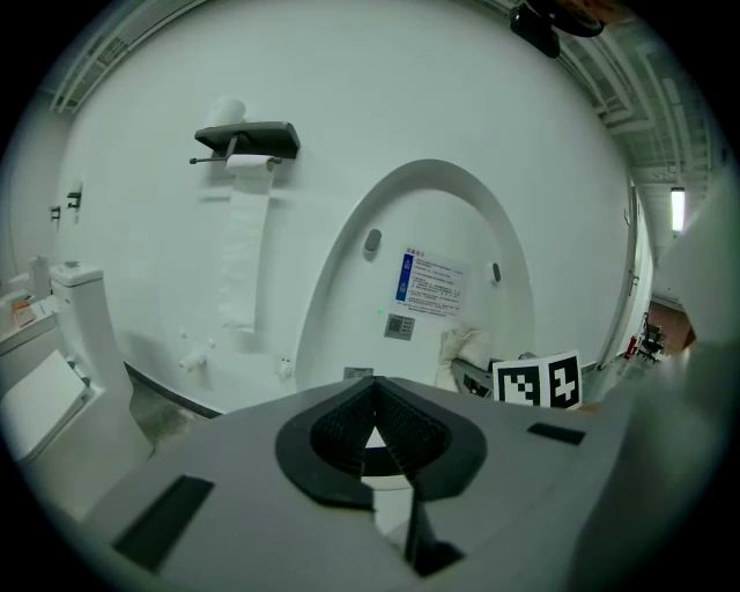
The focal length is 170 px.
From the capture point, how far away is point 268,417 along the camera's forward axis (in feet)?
0.188

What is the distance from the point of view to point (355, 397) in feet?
0.273

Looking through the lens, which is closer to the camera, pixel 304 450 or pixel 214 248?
pixel 304 450

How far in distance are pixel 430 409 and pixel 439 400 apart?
1.1cm

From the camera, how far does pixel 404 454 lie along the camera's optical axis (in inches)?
2.92

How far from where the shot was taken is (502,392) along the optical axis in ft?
0.489

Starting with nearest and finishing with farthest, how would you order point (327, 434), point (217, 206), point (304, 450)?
point (304, 450) → point (327, 434) → point (217, 206)

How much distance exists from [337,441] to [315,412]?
21mm

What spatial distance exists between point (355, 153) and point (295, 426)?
400 mm

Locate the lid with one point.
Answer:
(348,302)

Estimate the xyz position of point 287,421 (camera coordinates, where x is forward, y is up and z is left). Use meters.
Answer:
(0.057, -0.051, 0.034)

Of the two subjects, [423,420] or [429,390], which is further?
[429,390]

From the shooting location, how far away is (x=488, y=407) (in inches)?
2.47

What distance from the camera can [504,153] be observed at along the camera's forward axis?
358mm

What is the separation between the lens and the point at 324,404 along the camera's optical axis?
7.2cm

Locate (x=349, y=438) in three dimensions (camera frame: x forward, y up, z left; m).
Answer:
(0.077, -0.077, 0.011)

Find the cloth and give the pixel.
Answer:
[463,353]

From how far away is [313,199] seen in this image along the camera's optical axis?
27.7 cm

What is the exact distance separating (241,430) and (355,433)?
2.35 inches
